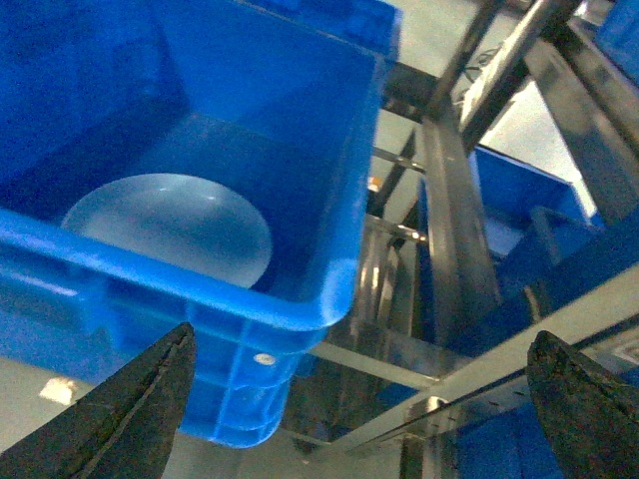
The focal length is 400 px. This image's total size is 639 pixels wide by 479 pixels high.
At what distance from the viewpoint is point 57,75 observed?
0.39 m

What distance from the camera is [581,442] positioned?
0.08 metres

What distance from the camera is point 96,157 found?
45.1cm

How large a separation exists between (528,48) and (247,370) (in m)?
0.87

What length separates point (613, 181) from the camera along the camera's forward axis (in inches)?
17.41

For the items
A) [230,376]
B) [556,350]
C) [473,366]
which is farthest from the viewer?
[473,366]

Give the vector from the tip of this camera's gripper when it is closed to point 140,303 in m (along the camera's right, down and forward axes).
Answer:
(-0.093, 0.002, 0.078)

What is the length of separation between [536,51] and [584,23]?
135 mm

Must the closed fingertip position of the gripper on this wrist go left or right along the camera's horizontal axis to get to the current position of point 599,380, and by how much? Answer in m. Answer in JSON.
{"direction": "right", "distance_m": 0.045}

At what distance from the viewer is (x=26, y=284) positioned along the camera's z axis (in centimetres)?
16.5

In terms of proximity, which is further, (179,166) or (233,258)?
(179,166)

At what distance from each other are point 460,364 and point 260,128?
1.355 ft

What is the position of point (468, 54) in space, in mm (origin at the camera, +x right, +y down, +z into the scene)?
(304, -422, 856)

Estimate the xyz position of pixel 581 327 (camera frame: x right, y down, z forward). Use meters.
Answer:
(0.173, 0.054, 0.271)

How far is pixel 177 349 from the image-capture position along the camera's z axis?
0.09 metres

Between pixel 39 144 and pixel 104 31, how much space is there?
147mm

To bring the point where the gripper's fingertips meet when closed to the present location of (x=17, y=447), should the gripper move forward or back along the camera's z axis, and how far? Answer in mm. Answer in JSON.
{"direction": "back", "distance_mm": 40}

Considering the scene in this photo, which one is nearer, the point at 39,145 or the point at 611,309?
the point at 611,309

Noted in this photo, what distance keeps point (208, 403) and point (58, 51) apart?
1.221 ft

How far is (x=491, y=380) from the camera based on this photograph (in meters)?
0.36

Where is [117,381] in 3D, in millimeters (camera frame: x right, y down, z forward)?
(-40, 25, 76)

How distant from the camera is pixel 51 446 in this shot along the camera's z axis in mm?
62

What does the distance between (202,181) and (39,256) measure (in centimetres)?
28.9

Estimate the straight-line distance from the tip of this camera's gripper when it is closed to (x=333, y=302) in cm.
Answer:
7.9

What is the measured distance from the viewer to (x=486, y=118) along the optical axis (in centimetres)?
92.5

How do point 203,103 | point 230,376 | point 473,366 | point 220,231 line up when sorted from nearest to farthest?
1. point 230,376
2. point 473,366
3. point 220,231
4. point 203,103
